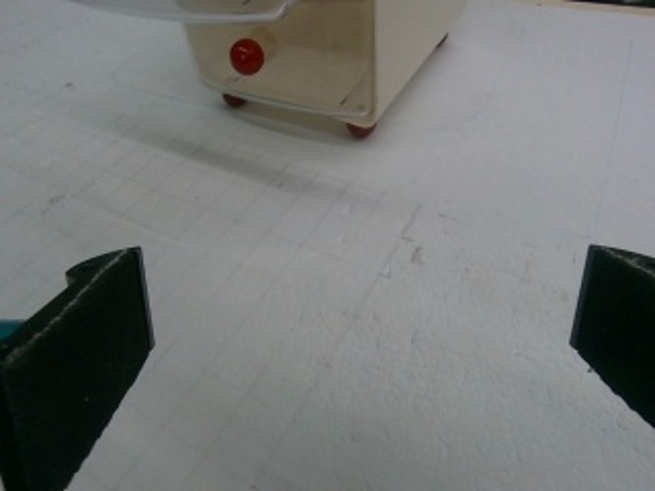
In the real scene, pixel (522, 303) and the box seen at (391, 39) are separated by 14 cm, point to point.
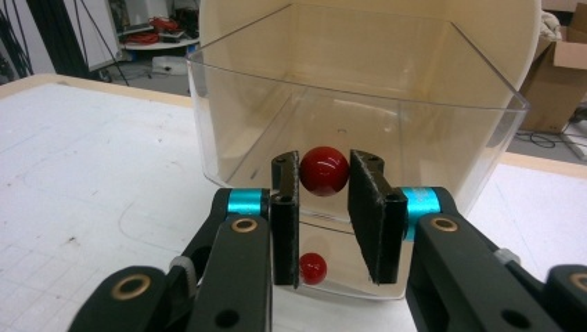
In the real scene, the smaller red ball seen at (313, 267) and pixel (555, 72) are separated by 195 cm, point to point.
